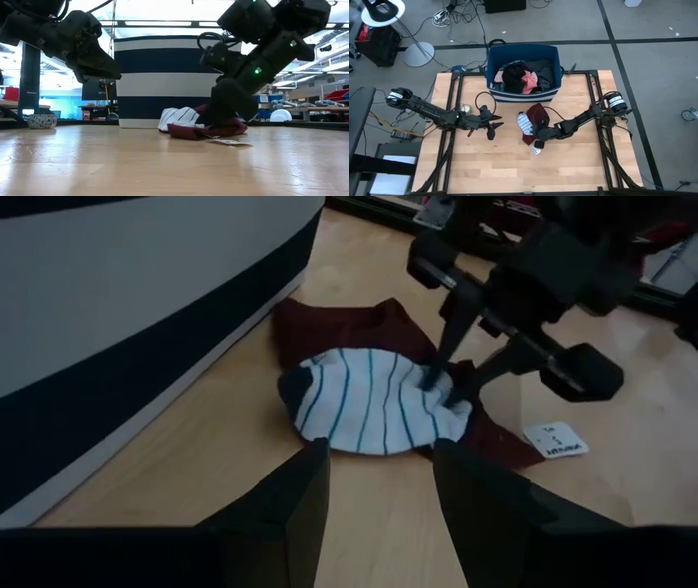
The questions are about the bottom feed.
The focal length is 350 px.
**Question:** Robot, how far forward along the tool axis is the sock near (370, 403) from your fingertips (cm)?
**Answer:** 14.8

